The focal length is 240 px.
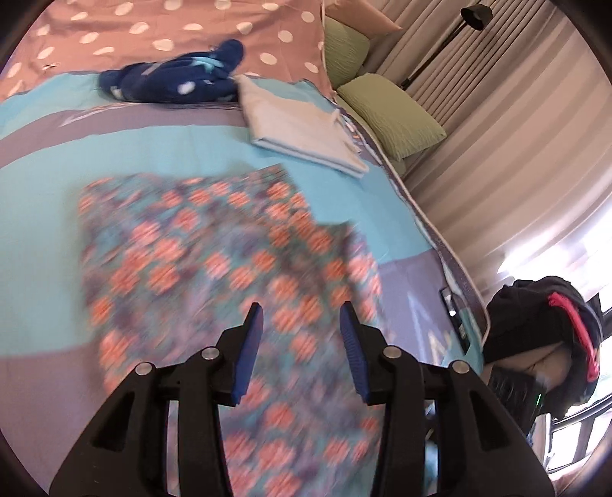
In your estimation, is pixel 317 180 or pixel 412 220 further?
pixel 412 220

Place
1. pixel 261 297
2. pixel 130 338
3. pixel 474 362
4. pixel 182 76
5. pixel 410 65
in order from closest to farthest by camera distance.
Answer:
pixel 130 338 → pixel 261 297 → pixel 182 76 → pixel 474 362 → pixel 410 65

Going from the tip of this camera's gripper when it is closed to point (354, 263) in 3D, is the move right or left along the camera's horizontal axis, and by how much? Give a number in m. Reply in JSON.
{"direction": "right", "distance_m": 0.043}

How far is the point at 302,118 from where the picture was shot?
14.96 inches

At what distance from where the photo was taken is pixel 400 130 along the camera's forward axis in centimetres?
82.4

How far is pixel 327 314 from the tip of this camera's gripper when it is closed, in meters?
0.071

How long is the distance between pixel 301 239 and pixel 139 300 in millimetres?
151

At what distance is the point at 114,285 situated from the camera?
132 millimetres

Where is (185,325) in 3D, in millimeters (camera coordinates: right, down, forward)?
(-83, 54, 146)

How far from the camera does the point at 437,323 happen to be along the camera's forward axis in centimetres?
32.6

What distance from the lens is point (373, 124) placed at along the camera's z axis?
2.944 ft

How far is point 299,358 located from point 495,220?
3.738 ft

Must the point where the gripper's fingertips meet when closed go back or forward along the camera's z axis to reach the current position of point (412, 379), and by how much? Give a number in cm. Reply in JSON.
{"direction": "back", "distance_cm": 7.1}

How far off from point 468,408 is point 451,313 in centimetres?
46.7

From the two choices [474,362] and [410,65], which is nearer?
[474,362]

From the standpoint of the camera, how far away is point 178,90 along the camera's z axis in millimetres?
260

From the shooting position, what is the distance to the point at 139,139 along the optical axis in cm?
20.9

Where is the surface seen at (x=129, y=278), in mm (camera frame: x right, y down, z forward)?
(-130, 22, 140)

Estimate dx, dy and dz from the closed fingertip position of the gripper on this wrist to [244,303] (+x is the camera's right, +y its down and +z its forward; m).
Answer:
(-0.045, 0.007, 0.044)

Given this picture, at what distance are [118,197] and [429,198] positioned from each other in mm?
1258

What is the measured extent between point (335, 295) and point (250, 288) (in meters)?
0.072

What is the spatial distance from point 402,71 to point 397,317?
53.88 inches

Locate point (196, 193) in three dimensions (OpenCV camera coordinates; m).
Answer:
(-0.102, -0.053, 0.206)

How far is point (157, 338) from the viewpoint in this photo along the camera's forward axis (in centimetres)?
13.1

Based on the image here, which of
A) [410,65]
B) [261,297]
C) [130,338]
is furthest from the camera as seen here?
[410,65]

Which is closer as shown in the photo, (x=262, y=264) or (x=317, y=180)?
(x=262, y=264)

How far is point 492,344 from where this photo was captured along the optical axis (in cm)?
45.0
